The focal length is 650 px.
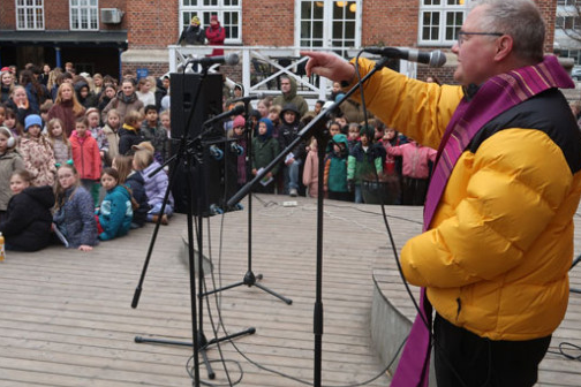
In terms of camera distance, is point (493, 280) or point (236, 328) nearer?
point (493, 280)

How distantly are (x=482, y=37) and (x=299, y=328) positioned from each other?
10.1 ft

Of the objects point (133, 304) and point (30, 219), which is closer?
point (133, 304)

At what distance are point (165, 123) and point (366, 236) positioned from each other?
426 cm

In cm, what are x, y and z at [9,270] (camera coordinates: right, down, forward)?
(-268, 73, 614)

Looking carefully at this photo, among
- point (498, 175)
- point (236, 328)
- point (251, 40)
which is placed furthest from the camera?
point (251, 40)

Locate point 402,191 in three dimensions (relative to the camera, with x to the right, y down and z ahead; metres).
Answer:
(1.51, -0.02, 8.74)

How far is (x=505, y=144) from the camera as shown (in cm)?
206

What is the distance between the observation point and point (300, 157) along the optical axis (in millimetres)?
9231

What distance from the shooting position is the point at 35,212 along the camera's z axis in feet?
21.8

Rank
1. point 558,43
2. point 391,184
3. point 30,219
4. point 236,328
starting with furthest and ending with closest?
1. point 558,43
2. point 391,184
3. point 30,219
4. point 236,328

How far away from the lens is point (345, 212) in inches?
317

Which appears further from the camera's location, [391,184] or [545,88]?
[391,184]

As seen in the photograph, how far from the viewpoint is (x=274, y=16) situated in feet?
58.3

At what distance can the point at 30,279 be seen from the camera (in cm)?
589

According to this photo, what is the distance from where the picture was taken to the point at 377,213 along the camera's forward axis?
7957 mm

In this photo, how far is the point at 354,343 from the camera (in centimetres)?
459

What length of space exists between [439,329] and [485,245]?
0.55 meters

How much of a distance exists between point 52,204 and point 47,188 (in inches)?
7.0

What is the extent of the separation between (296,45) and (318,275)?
15.7 m

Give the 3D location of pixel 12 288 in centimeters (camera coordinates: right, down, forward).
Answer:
(-244, 83, 564)

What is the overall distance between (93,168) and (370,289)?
4.46 meters

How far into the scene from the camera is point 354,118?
10786 millimetres
